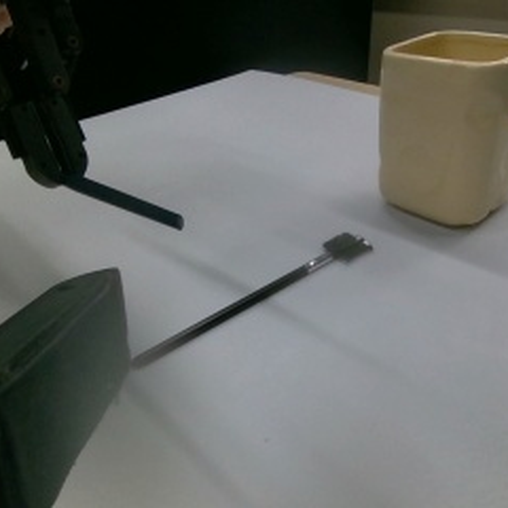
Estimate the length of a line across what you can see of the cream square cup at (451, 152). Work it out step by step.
Real span ≈ 13.5 cm
Edge pixels: (444, 222), (465, 33)
Apparent span = √((465 − 444)² + (222 − 33)²) = 190 px
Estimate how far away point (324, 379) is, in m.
0.218
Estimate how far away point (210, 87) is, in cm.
64.7
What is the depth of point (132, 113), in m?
0.575
